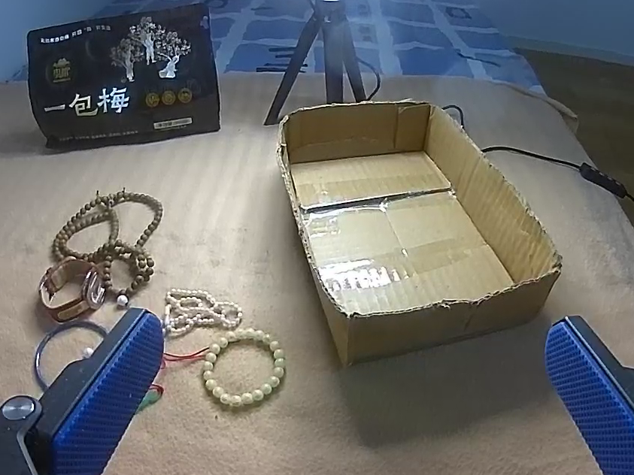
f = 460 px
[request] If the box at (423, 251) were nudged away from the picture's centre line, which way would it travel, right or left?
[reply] Right
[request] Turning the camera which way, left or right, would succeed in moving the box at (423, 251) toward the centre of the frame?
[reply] Right
